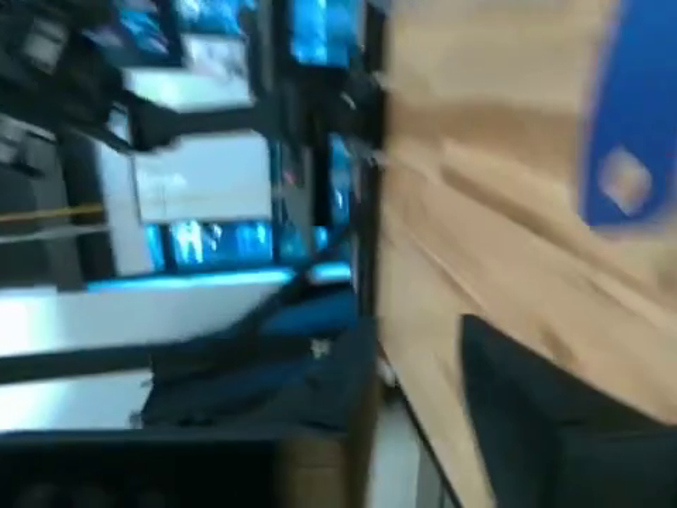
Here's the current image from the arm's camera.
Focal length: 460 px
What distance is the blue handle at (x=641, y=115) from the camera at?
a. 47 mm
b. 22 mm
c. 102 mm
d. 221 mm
d
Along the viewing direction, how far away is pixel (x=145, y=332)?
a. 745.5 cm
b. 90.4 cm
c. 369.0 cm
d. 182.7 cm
c
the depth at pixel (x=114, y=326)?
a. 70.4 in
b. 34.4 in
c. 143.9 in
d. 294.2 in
c
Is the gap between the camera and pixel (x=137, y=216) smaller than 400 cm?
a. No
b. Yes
b
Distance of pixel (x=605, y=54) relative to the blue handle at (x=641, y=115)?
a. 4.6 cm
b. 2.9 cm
a
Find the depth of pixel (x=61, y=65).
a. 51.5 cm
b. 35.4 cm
b
